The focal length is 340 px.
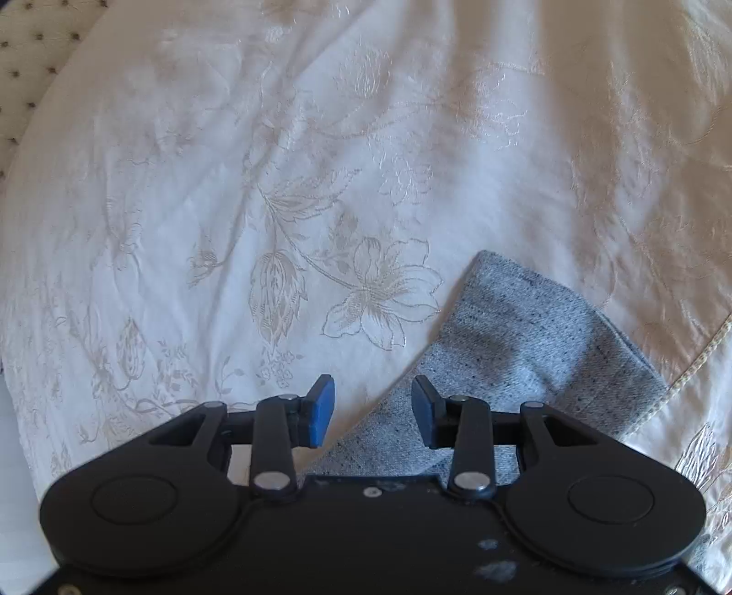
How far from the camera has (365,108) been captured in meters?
0.195

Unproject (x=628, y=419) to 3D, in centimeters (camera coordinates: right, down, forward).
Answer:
(13.1, 6.0, 13.4)

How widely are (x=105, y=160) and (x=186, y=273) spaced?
27.6 centimetres

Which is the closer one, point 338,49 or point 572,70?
point 572,70

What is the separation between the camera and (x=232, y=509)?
4.6 centimetres

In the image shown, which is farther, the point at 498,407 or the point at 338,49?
the point at 338,49

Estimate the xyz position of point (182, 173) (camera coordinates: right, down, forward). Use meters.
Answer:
(-0.168, -0.115, 0.249)

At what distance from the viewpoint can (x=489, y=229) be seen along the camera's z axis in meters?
0.167

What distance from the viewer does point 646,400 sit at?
130mm

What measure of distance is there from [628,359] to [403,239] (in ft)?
0.453

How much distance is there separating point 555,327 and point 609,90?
13.7 cm

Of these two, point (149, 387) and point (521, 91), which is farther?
point (149, 387)

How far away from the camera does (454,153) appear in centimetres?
17.3

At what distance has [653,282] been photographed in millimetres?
131

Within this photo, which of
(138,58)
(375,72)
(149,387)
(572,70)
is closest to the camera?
(572,70)

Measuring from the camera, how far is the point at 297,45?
0.223 meters

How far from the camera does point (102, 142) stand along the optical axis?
12.90 inches

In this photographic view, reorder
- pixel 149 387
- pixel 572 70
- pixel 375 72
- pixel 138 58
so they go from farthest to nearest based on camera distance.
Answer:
pixel 138 58, pixel 149 387, pixel 375 72, pixel 572 70

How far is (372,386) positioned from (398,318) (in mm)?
40

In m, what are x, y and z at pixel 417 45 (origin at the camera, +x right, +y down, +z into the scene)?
(0.029, -0.175, 0.181)

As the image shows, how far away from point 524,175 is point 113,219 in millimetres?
381

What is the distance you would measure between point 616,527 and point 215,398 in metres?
0.235

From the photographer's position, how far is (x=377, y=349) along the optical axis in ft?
0.603
